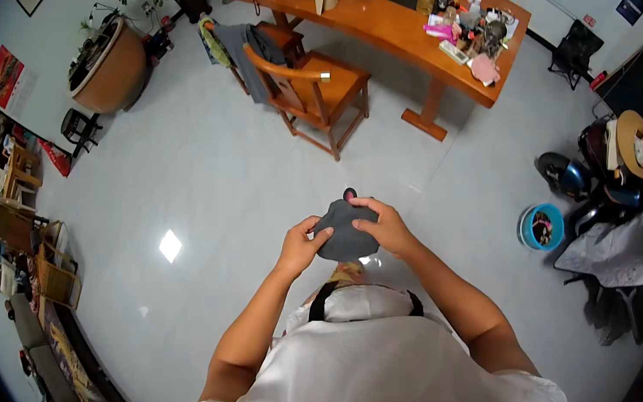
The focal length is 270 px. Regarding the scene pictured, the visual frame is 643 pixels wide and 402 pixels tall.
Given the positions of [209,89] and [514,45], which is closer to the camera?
[514,45]

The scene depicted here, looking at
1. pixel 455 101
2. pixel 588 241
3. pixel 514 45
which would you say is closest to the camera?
pixel 514 45

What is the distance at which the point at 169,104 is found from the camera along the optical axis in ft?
6.11

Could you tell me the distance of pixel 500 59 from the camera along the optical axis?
0.75 meters

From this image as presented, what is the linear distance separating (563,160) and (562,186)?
176mm

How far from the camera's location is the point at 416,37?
2.766ft

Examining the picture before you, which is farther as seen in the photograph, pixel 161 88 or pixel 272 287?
pixel 161 88

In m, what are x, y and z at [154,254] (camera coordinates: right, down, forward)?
(-1.224, 0.406, 1.627)

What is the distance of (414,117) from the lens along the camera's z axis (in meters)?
1.48

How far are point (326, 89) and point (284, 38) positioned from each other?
0.52 meters

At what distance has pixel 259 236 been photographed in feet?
4.97

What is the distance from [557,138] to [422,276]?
1.92 m

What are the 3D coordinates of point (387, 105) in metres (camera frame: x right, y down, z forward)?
(0.399, -0.588, 1.530)

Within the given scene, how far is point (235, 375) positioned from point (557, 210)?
1.62 m

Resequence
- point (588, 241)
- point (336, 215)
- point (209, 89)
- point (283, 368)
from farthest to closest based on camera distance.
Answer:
point (209, 89) > point (588, 241) > point (336, 215) > point (283, 368)

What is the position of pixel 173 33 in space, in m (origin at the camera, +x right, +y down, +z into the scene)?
(-1.662, -1.699, 2.090)

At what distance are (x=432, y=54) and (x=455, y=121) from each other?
0.69m

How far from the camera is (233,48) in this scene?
3.378 ft

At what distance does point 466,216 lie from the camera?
53.74 inches

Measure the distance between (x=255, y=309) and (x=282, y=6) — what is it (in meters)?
1.32

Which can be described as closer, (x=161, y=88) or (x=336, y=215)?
(x=336, y=215)

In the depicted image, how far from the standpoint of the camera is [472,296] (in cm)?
37.7

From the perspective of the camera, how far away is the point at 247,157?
1603 millimetres
